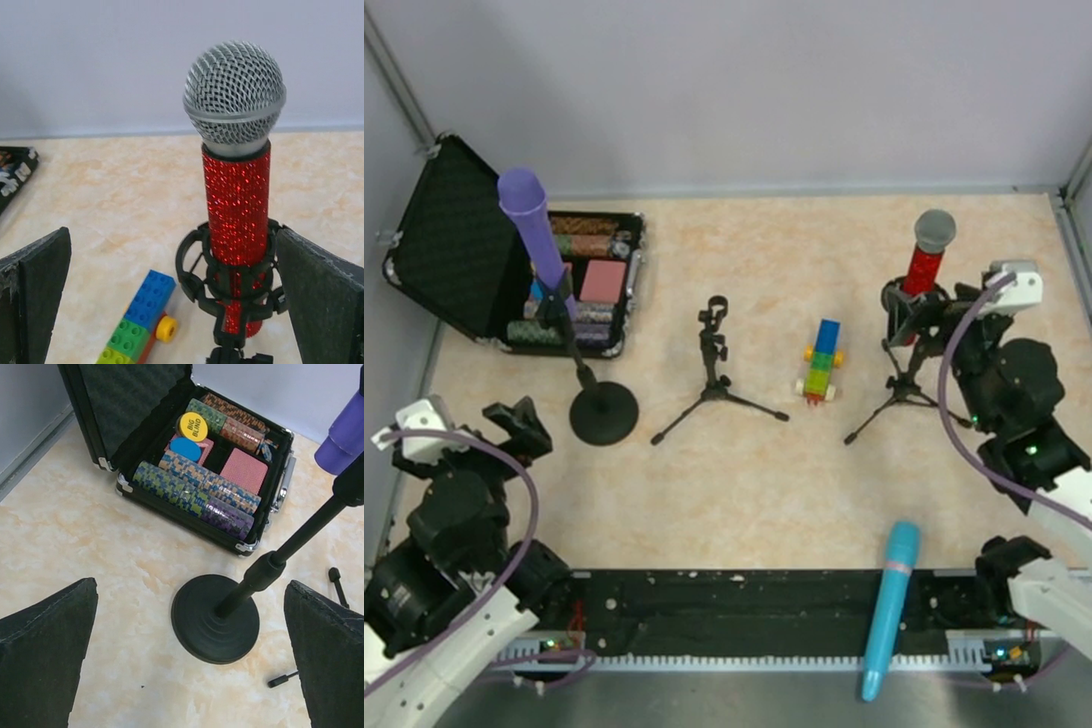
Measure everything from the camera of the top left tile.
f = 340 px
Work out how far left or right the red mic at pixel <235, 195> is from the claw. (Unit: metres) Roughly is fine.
0.03m to the right
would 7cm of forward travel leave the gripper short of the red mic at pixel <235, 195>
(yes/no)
no
